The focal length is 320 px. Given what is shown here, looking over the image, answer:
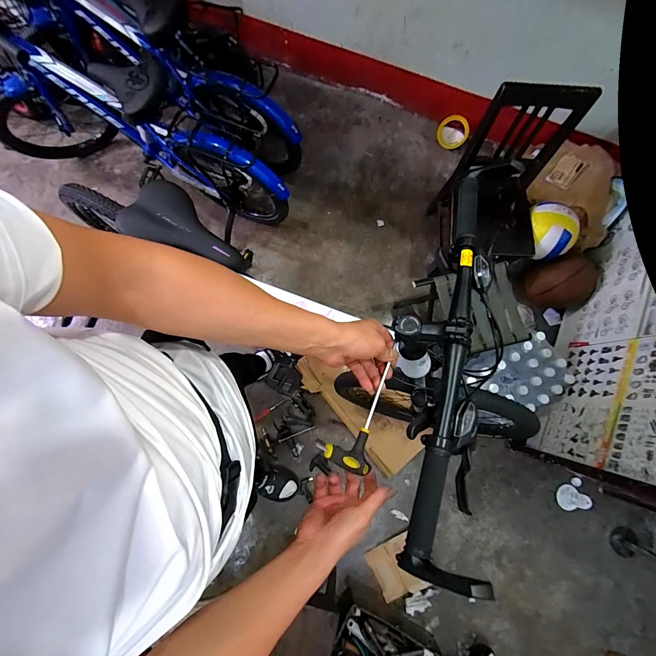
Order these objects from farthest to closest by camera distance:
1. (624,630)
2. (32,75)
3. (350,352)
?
(624,630), (32,75), (350,352)

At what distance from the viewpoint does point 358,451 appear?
450mm

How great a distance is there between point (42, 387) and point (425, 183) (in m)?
1.65

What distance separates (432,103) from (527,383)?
129.6 cm

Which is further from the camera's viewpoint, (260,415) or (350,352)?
(260,415)

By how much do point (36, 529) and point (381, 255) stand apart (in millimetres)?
1426

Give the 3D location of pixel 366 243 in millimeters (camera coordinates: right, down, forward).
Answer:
(178, -391, 1491)

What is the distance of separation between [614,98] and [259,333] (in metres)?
1.60

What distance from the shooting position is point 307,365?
4.336 feet

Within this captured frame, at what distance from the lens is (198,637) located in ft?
1.03

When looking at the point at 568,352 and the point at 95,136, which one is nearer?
the point at 568,352

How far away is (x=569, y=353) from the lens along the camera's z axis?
1.26m

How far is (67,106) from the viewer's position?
1.33m

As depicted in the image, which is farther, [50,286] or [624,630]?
[624,630]

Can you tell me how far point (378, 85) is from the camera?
5.047ft

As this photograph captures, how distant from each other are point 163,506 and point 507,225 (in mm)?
1326

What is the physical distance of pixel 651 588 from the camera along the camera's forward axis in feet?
4.08

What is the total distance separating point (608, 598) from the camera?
1250 mm

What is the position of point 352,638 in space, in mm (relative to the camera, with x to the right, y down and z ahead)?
(87, 1095, 1143)

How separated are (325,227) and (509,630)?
1752mm

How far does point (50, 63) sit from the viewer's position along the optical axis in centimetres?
98.3

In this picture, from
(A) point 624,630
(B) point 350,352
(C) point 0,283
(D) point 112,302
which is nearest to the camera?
(C) point 0,283

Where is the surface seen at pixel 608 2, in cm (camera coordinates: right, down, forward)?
(83.7, -97.1, 96.7)
